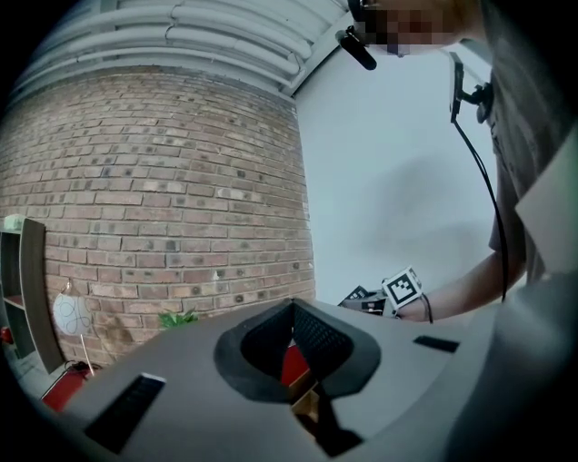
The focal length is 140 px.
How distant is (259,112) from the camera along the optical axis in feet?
2.537

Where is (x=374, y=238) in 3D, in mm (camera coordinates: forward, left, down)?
(526, -364, 31)

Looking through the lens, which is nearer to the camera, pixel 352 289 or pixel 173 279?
pixel 173 279

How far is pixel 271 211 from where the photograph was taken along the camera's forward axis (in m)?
0.701

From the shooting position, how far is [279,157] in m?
0.795

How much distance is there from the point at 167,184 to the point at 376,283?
3.182 feet

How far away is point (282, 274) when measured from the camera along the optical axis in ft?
2.219

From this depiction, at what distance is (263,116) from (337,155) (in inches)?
23.53

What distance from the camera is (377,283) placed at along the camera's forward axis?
0.498 m

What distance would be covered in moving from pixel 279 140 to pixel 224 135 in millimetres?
369

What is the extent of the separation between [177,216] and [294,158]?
774 mm

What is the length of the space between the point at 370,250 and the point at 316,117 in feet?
3.132

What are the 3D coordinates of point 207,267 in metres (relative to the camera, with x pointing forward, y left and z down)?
(0.493, 0.326, 0.146)

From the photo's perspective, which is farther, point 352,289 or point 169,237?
point 352,289

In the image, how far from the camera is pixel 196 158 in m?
0.521

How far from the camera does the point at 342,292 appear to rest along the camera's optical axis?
2.089 ft

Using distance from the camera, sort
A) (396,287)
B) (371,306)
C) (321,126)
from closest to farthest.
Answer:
(396,287) < (371,306) < (321,126)

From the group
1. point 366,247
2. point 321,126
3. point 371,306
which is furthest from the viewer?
point 321,126

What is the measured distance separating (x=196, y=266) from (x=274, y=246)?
1.195ft

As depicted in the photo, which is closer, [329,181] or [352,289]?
[352,289]

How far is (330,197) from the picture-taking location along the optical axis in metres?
0.729

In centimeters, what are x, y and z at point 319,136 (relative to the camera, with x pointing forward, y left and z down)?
(79.3, -20.2, -62.9)

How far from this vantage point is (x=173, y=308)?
0.386 m
